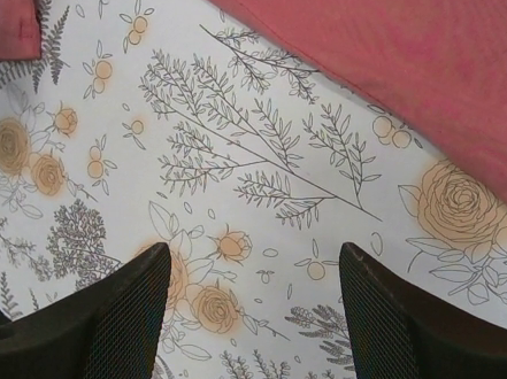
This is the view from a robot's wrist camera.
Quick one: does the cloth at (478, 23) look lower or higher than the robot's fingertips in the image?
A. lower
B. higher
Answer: B.
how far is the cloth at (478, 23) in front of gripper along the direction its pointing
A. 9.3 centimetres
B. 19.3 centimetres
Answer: A.
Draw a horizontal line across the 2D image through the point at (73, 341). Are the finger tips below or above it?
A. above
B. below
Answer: A.
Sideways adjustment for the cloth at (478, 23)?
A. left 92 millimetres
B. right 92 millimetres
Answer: B.
